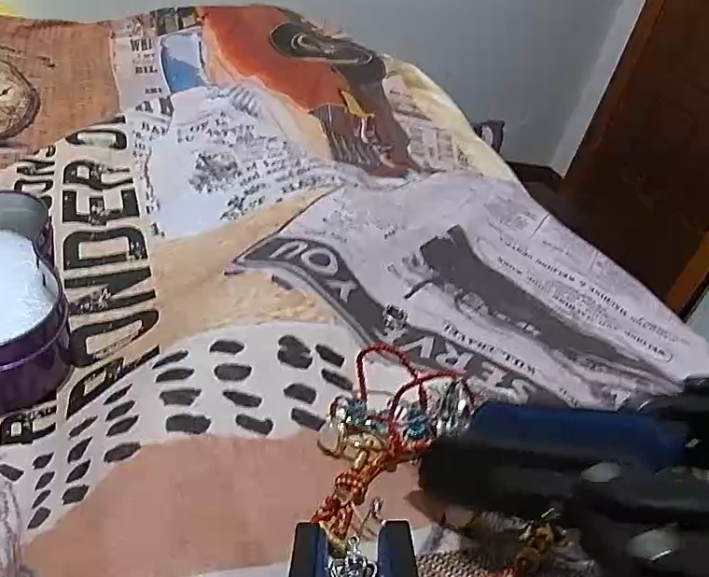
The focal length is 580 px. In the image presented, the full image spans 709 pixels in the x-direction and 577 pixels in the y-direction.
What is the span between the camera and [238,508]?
129mm

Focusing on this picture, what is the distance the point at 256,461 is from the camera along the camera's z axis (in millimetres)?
144

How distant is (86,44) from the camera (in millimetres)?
637

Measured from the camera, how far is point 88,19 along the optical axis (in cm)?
117.3

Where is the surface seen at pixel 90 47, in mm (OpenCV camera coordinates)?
(-331, -323, 635)

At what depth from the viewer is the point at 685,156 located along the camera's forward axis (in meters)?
1.728

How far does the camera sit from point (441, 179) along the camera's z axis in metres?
0.405

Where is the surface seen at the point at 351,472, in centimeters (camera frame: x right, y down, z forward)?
(-0.1, 4.9, 14.8)

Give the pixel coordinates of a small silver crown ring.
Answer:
[353,575]

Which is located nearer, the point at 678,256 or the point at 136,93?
the point at 136,93

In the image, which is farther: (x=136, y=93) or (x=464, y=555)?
(x=136, y=93)

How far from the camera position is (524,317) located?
27.8 centimetres

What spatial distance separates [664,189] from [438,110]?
150.2cm

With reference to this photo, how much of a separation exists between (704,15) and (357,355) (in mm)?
2109

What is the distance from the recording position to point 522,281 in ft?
1.068

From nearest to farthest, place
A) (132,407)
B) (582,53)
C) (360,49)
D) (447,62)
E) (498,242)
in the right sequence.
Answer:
(132,407) → (498,242) → (360,49) → (447,62) → (582,53)

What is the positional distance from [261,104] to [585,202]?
1952mm

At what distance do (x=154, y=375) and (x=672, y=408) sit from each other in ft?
0.492
